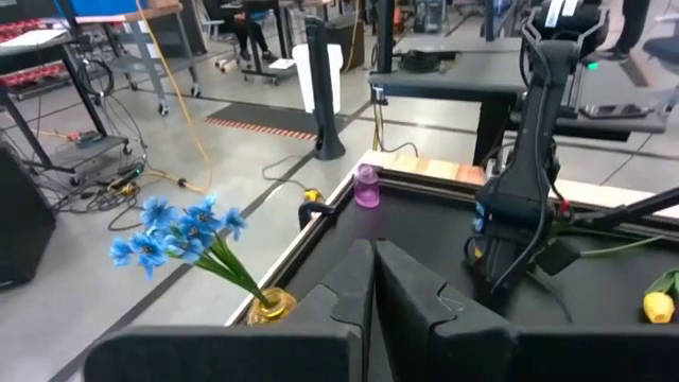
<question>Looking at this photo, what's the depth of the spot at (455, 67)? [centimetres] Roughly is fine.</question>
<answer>The camera is 110cm from the spot at (455, 67).</answer>
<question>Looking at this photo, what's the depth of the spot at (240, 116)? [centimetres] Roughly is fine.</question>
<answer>The camera is 358cm from the spot at (240, 116).</answer>
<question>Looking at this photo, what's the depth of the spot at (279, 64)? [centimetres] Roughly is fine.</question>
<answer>The camera is 461cm from the spot at (279, 64).</answer>
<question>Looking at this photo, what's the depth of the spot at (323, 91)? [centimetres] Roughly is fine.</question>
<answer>The camera is 244cm from the spot at (323, 91).</answer>
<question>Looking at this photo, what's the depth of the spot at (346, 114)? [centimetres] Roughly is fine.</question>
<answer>The camera is 341cm from the spot at (346, 114).</answer>
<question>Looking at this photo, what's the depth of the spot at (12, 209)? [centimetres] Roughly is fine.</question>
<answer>The camera is 185cm from the spot at (12, 209).</answer>
